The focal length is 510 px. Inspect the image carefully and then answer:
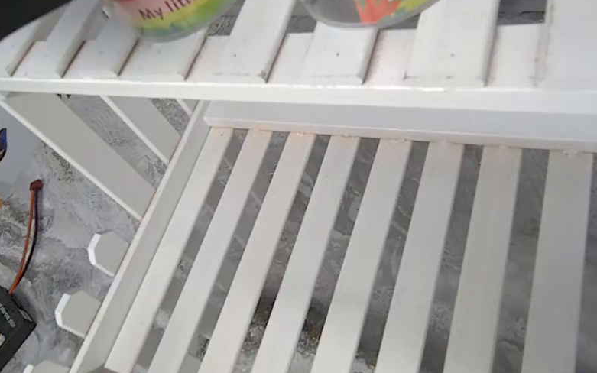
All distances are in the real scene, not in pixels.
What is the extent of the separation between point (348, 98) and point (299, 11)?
48 millimetres

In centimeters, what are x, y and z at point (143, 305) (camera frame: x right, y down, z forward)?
(-9.5, 6.7, 31.5)

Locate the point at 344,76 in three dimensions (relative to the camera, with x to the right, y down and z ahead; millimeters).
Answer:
(12, -28, 140)

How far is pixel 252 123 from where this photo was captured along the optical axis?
1.161 ft

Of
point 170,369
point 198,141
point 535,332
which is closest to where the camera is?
point 535,332

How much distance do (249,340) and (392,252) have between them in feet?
0.32

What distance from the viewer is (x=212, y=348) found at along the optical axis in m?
0.28

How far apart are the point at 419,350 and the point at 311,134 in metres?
0.15

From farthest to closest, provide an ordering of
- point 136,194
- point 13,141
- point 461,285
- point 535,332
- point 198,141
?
point 13,141, point 198,141, point 136,194, point 461,285, point 535,332

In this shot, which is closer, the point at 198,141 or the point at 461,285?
the point at 461,285

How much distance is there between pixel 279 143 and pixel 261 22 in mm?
187

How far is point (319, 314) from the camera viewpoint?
30.6cm

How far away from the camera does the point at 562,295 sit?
22.9cm

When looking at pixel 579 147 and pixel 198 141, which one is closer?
pixel 579 147

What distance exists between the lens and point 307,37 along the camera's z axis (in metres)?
0.16

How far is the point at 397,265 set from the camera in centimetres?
28.4

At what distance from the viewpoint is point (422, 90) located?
0.435 ft

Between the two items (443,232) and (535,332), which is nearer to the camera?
(535,332)

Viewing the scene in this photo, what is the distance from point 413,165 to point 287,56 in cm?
16.6

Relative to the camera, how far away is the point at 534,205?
10.62 inches

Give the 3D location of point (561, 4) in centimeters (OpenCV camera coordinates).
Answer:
(6.3, -4.1, 12.2)

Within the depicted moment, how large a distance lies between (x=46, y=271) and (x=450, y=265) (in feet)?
1.46

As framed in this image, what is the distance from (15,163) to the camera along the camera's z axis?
0.66m
